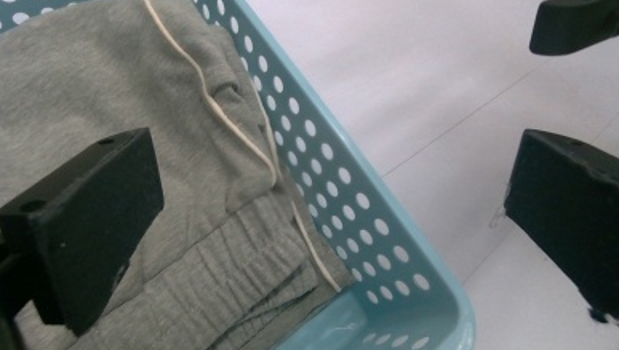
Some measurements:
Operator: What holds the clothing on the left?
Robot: Basket
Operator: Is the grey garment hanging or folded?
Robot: The grey garment is folded.
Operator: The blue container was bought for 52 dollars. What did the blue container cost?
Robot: 52 dollars
Operator: Depth comparison between the blue basket located at (389, 245) and the point at (415, 138): which is farther?
Robot: point at (415, 138)
Operator: Estimate how far the blue basket located at (389, 245) lies from the point at (127, 112) in the physical scene. [cm] Just the number.
Robot: 15.9
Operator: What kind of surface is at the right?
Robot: White floor or tabletop with thin lines
